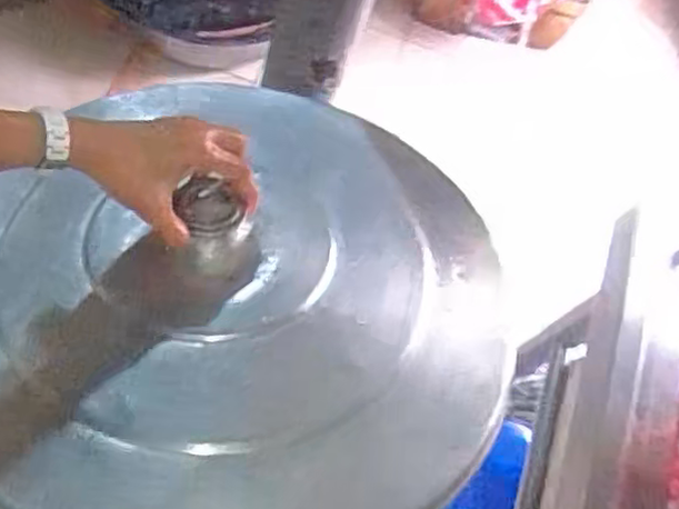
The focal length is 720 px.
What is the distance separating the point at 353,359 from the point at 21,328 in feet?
0.823

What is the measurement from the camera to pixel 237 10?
154.3cm

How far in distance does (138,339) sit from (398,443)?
19.8 centimetres

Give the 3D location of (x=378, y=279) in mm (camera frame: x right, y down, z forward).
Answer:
(26, 21, 583)

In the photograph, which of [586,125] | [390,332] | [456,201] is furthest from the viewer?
[586,125]

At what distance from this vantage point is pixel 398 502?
0.487 metres

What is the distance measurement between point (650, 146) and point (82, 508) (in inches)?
76.55

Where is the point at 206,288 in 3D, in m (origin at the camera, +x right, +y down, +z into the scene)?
(-0.103, 0.026, 0.538)

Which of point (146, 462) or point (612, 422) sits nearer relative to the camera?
point (146, 462)

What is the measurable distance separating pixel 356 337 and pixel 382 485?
0.109 metres

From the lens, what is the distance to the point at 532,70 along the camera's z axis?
1905 millimetres

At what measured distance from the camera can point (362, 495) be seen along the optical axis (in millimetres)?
483

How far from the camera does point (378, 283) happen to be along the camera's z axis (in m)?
0.582

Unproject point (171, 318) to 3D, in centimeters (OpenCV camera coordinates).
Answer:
(-12.5, 4.8, 52.1)

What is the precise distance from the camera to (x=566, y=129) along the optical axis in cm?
197.5

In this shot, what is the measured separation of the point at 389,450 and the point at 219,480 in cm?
12.1

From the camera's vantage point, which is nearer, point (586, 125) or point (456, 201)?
point (456, 201)

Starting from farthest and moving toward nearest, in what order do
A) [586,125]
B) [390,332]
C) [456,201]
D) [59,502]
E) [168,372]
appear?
[586,125] > [456,201] > [390,332] > [168,372] > [59,502]

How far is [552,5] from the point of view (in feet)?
5.833

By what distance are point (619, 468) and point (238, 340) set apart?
0.367 m

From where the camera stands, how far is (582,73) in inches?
75.55

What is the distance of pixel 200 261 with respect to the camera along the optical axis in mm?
546

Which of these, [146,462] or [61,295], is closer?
[146,462]
